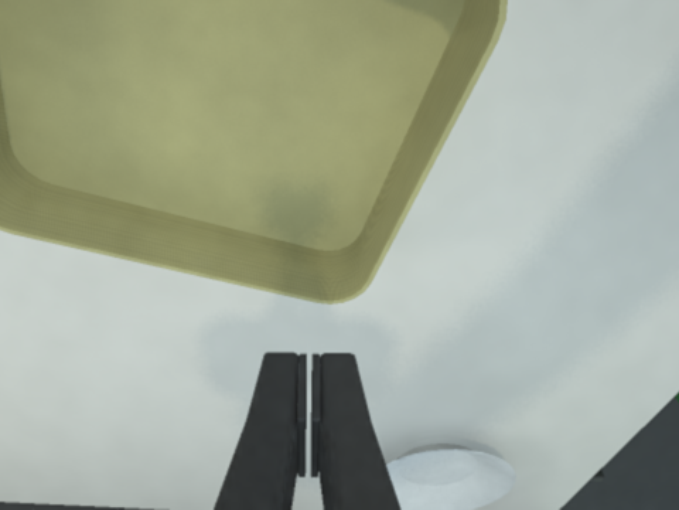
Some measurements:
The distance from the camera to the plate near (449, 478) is 474 mm.
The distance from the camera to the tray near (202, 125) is 221 mm.
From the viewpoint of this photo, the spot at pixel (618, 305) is 319 mm away.
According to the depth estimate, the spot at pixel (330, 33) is 197 mm from the camera.
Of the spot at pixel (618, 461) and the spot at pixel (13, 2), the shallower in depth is the spot at pixel (13, 2).
